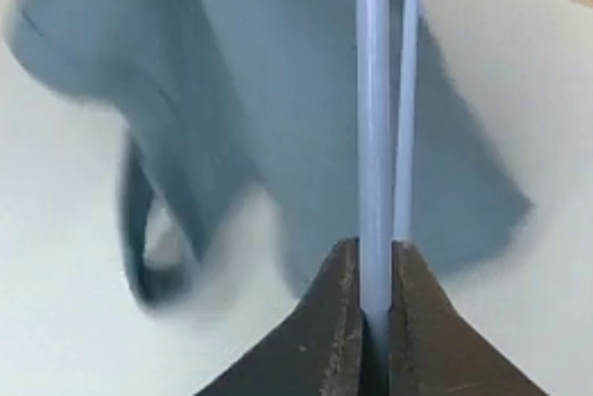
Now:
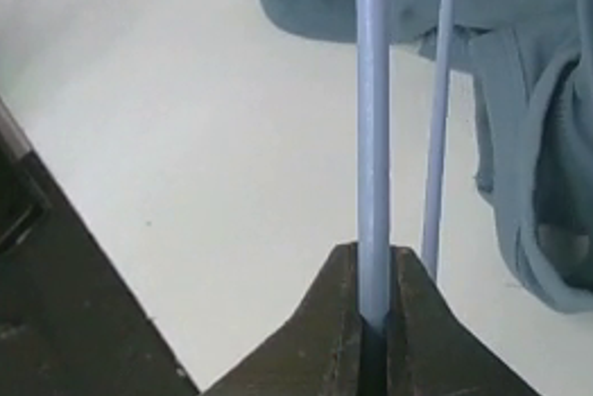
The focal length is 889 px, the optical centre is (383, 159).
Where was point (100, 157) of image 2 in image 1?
out of view
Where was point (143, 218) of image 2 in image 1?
out of view
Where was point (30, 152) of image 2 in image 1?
out of view
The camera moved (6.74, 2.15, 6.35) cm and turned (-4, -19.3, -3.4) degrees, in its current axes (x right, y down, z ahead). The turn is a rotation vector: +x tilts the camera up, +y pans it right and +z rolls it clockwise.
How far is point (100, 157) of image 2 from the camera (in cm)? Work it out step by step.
In image 1: out of view, so can't triangulate
Depth by eye ~ 49.0 cm
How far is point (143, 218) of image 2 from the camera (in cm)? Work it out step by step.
In image 1: out of view, so can't triangulate
Depth by eye ~ 46.4 cm
